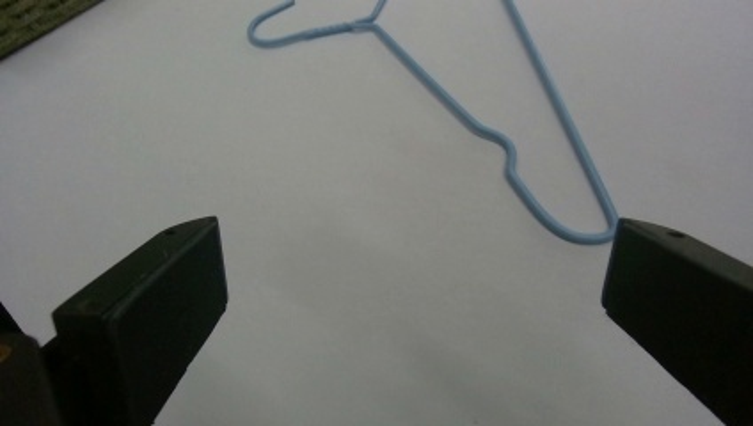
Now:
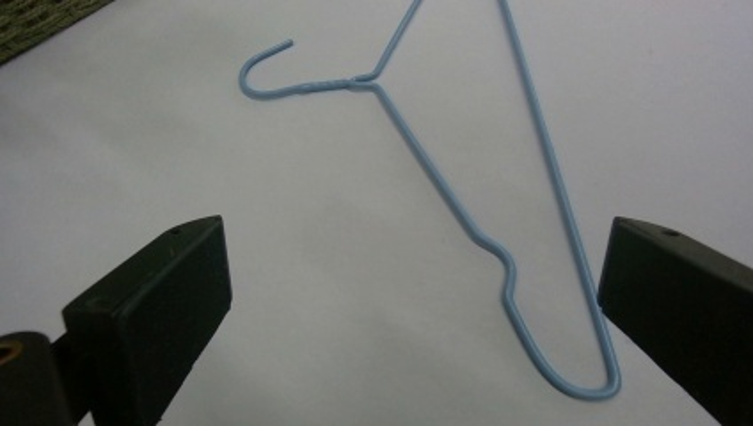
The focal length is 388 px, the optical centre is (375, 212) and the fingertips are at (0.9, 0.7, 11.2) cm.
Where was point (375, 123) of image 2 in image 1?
[376, 54]
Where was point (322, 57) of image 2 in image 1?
[323, 9]
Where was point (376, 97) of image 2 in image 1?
[376, 35]
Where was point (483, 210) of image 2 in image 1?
[482, 109]
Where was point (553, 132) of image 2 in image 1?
[539, 43]
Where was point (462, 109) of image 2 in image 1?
[455, 35]
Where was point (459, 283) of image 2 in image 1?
[464, 167]
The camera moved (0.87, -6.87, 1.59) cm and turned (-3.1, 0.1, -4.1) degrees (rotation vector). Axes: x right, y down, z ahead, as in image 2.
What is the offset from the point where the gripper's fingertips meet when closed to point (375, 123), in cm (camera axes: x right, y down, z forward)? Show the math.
In image 1: (376, 54)
Lens distortion: small
Without the rotation = (376, 54) rotated by (3.1, -0.1, 4.1) degrees = (388, 29)
Parallax in y = 29 - 123 = -94 px
Pixels from centre = 29 - 212 = -183 px
Depth = (focal length * move down - pixels from centre * move ahead) / parallax = (388 * (-6.87) - (-183) * 1.59) / (-94) = (-2665.56 - (-290.97)) / (-94) = -2374.59 / (-94) = 25.3 cm
Right of the camera = (x - centre x) * depth / focal length = (375 - 375) * 25.3 / 388 = 0.0 cm
Down from the camera = (y - centre y) * depth / focal length = (123 - 212) * 25.3 / 388 = -5.8 cm
From the fingertips = (right, down, depth) - fingertips = (0.0, -5.8, 25.3) - (0.9, 0.7, 11.2) = (-0.9, -6.5, 14.1) cm
If I closed now, would that point be between the fingertips? no
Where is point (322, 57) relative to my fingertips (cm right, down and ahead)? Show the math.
In image 1: (323, 9)
Lens distortion: small
Without the rotation = (323, 9) rotated by (3.1, -0.1, 4.1) degrees = (337, -22)
Parallax in y = -22 - 57 = -79 px
Pixels from centre = -22 - 212 = -234 px
Depth = (focal length * move down - pixels from centre * move ahead) / parallax = (388 * (-6.87) - (-234) * 1.59) / (-79) = (-2665.56 - (-372.06)) / (-79) = -2293.5 / (-79) = 29.0 cm
Right of the camera = (x - centre x) * depth / focal length = (322 - 375) * 29.0 / 388 = -4.0 cm
Down from the camera = (y - centre y) * depth / focal length = (57 - 212) * 29.0 / 388 = -11.6 cm
From the fingertips = (right, down, depth) - fingertips = (-4.0, -11.6, 29.0) - (0.9, 0.7, 11.2) = (-4.9, -12.3, 17.8) cm
If I closed now, would that point be between the fingertips? no
